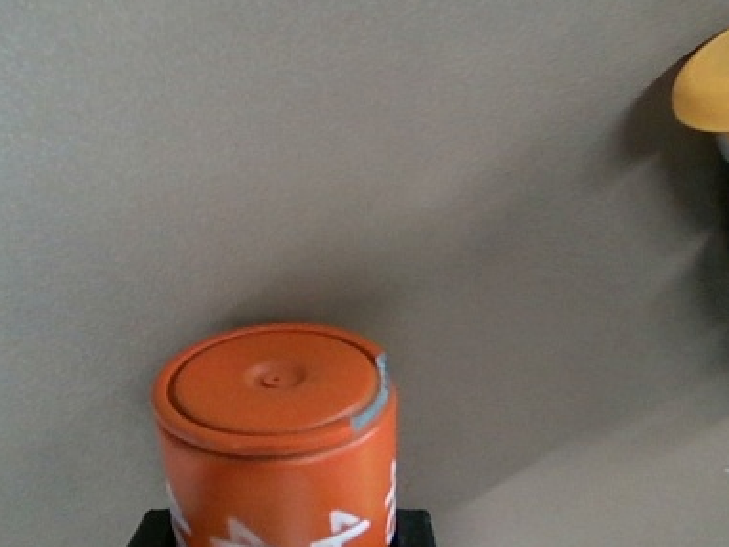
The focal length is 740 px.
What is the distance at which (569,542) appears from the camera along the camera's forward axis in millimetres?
187

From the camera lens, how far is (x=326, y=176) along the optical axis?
146 mm

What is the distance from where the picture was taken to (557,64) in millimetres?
145

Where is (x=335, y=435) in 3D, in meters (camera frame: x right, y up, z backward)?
(-0.005, -0.026, -0.120)

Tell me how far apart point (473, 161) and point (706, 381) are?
0.08 metres

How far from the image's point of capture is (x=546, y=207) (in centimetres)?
15.5

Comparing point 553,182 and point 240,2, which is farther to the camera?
point 553,182

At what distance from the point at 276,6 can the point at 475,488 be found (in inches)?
4.61

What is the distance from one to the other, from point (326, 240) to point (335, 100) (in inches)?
1.10

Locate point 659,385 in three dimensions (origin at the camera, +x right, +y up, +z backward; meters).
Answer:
(0.068, -0.026, -0.174)

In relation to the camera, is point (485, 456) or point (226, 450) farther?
point (485, 456)

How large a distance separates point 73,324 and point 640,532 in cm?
14.6

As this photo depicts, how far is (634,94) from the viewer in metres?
0.15

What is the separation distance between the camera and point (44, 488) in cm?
16.3

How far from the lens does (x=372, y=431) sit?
4.87 inches

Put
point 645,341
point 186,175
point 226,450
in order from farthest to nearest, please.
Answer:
1. point 645,341
2. point 186,175
3. point 226,450

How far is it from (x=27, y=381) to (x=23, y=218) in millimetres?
36

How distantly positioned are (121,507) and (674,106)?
0.14m

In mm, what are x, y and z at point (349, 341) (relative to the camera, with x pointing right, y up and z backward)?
(-3, -13, -145)

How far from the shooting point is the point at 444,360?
0.16 metres

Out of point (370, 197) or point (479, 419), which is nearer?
point (370, 197)

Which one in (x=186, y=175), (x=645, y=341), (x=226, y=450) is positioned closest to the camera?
(x=226, y=450)

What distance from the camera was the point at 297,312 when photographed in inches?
6.14
